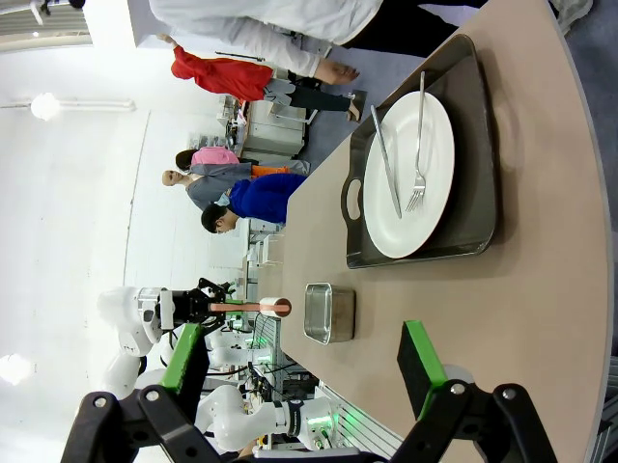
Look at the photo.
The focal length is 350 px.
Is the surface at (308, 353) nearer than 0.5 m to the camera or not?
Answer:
No.
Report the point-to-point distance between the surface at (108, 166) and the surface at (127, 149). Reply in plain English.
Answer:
Close to 0.39 m.
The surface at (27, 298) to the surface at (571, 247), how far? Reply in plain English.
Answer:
Best guess: 5.70 m.
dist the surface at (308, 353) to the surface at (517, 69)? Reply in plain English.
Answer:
Somewhere around 0.86 m.
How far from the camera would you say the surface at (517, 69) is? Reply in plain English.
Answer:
About 0.32 m from the camera.
